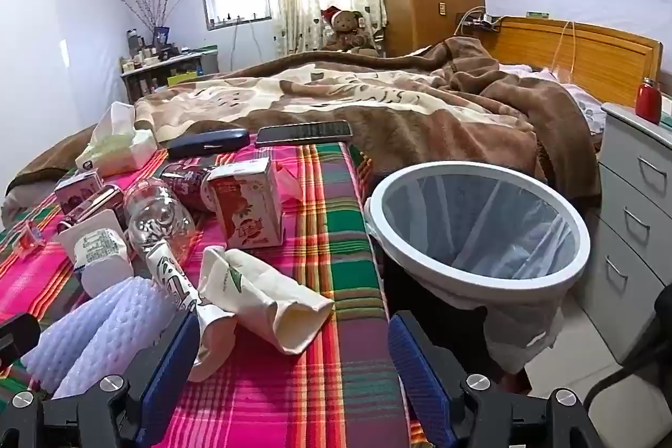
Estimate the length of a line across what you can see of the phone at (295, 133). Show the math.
True span ≈ 15.8 cm
Edges: (256, 136), (351, 130)
Span in the image = √((351 − 256)² + (136 − 130)²) = 95 px
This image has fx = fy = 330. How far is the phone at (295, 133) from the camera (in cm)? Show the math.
Depth = focal length × true span / span in the image = 330 × 15.8 / 95 = 54.9 cm
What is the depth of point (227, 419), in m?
0.161
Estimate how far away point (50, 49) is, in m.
1.351
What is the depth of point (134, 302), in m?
0.188
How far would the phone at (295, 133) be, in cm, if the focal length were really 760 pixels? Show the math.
Depth = focal length × true span / span in the image = 760 × 15.8 / 95 = 126.4 cm
